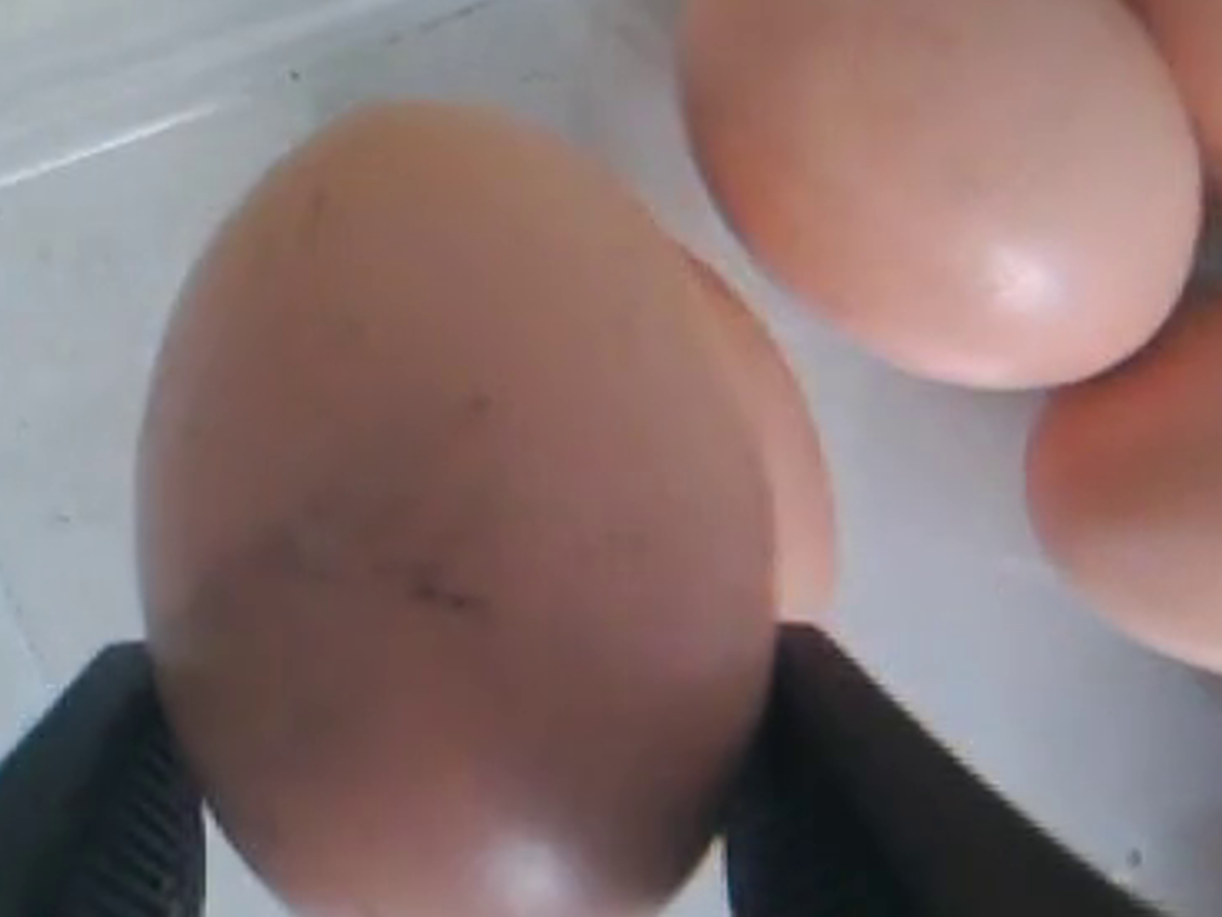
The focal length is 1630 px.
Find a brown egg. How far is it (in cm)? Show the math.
Location: (459, 523)
Edges: (141, 546), (768, 546)
Size in the image = 768 - 141 = 627 px
Physical size ~ 4.2 cm
Distance from the camera = focal length * physical size / size in the image = 1630 * 4.2 / 627 = 10.9 cm
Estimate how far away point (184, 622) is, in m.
0.11
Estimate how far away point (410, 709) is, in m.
0.10
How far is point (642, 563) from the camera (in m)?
0.10
